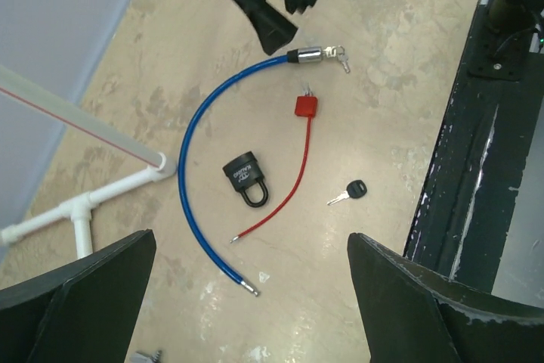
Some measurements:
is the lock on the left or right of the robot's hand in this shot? left
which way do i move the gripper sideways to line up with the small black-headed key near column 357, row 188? right
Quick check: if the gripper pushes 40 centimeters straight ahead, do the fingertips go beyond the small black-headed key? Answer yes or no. yes
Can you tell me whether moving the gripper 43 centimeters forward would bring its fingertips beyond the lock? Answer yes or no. yes
